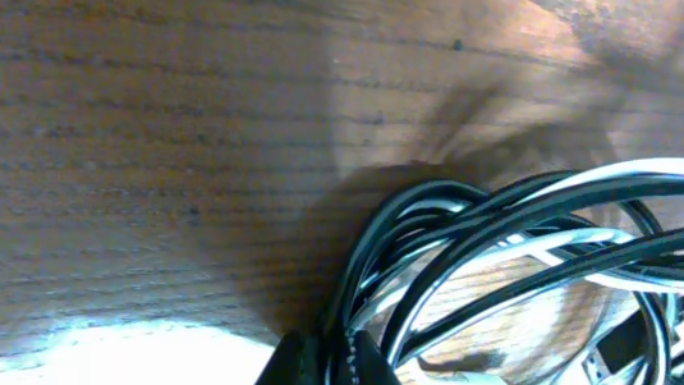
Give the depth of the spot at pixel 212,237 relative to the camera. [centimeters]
7.7 cm.
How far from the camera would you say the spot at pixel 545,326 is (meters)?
0.146 m.
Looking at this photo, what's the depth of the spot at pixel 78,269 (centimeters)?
6.9 cm.
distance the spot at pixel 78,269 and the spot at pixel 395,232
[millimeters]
61 mm.
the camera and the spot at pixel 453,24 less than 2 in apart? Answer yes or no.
No.
